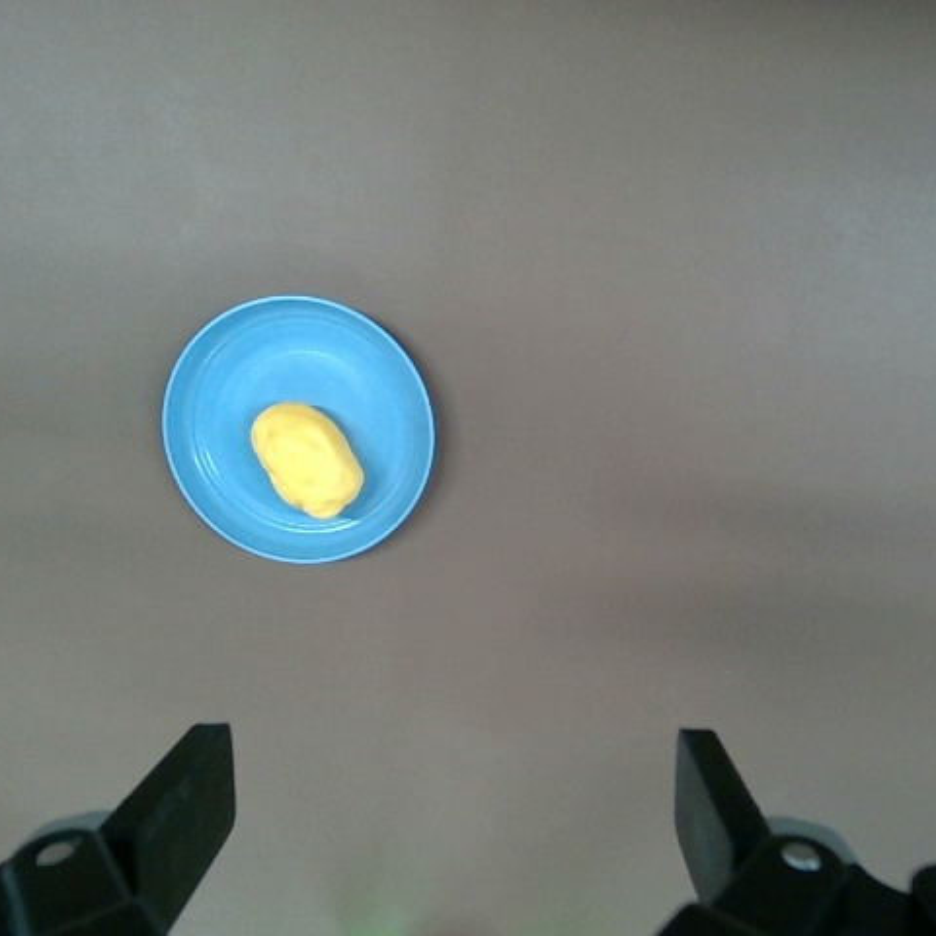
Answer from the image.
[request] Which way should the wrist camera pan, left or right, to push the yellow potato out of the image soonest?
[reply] Right.
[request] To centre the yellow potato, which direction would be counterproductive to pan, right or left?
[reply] Right.
